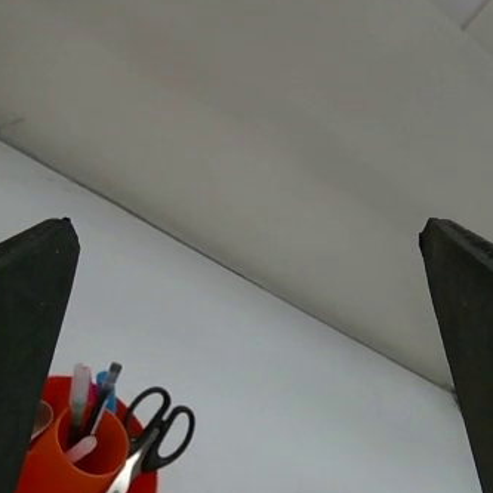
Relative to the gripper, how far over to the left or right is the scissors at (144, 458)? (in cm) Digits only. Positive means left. 10.1
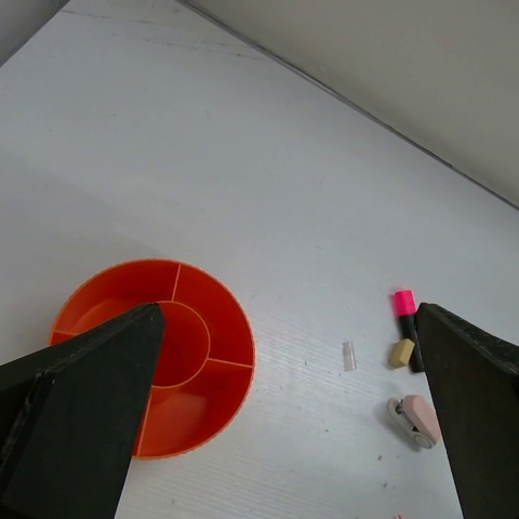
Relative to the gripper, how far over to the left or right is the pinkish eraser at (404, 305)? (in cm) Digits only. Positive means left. -13.3
